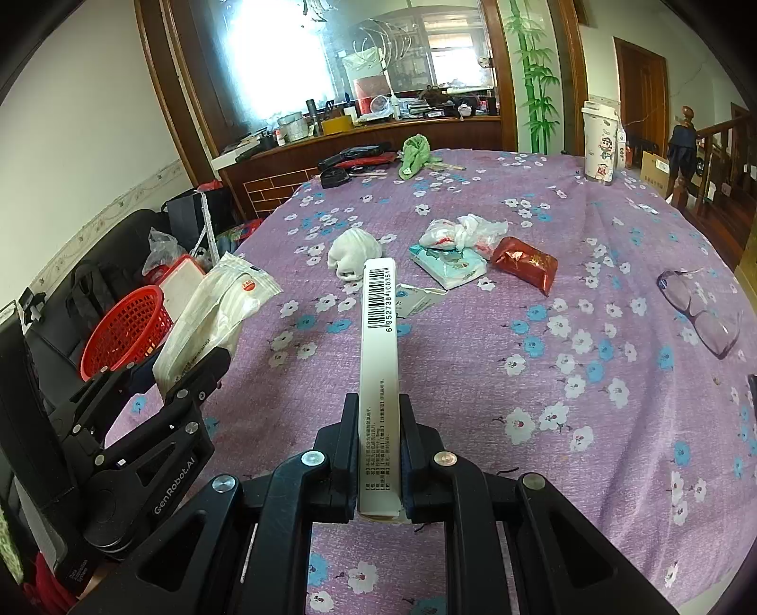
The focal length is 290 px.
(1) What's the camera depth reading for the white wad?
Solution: about 29.6 cm
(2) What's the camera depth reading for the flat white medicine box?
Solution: about 11.3 cm
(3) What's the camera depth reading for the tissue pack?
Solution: about 28.2 cm
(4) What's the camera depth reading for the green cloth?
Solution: about 55.6 cm
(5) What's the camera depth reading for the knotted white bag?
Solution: about 28.1 cm
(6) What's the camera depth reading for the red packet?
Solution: about 25.7 cm
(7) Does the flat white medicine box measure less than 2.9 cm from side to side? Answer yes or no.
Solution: yes
